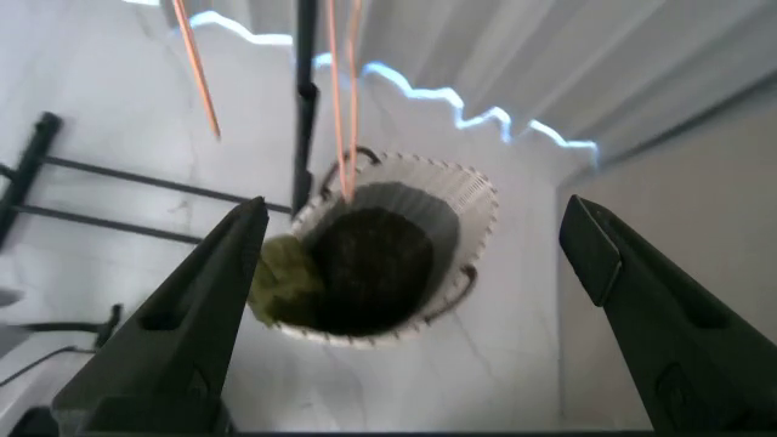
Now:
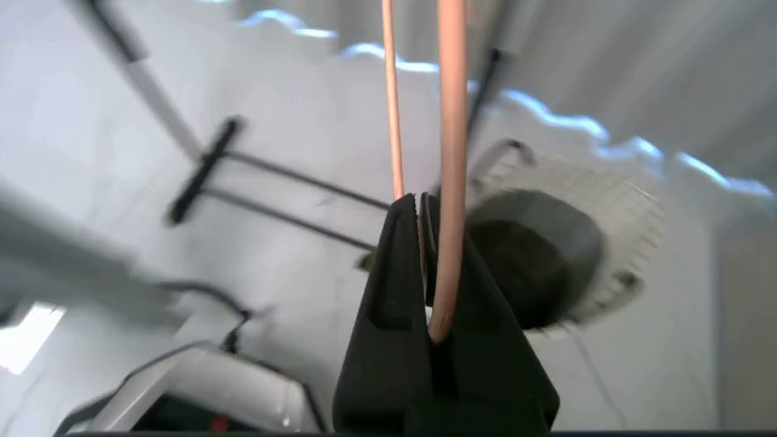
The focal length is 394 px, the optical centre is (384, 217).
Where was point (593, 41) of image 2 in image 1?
[440, 18]
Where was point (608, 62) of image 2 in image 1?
[457, 38]
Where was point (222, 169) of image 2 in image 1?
[45, 180]
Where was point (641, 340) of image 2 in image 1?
[501, 296]
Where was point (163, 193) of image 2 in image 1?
out of view
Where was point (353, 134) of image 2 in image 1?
[204, 122]
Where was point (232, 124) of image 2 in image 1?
[51, 124]
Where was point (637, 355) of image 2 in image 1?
[498, 309]
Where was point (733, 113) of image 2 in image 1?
[564, 85]
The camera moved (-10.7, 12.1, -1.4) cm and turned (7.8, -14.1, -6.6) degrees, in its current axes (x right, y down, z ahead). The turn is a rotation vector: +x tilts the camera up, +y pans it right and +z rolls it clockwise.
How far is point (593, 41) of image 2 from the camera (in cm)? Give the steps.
In image 1: (440, 18)
Lens distortion: small
Corrected for the turn = (440, 18) rotated by (-7.8, 14.1, 6.6) degrees = (559, 83)
Disparity in y = 83 - 41 = 42 px
Pixels from centre = 83 - 217 = -134 px
Depth = (focal length * move down - pixels from centre * move ahead) / disparity = (394 * 12.1 - (-134) * (-1.4)) / 42 = (4767.4 - 187.6) / 42 = 4579.8 / 42 = 109.0 cm
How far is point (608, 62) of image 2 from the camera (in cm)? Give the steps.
In image 1: (457, 38)
Lens distortion: small
Corrected for the turn = (457, 38) rotated by (-7.8, 14.1, 6.6) degrees = (576, 103)
Disparity in y = 103 - 62 = 41 px
Pixels from centre = 103 - 217 = -114 px
Depth = (focal length * move down - pixels from centre * move ahead) / disparity = (394 * 12.1 - (-114) * (-1.4)) / 41 = (4767.4 - 159.6) / 41 = 4607.8 / 41 = 112.4 cm
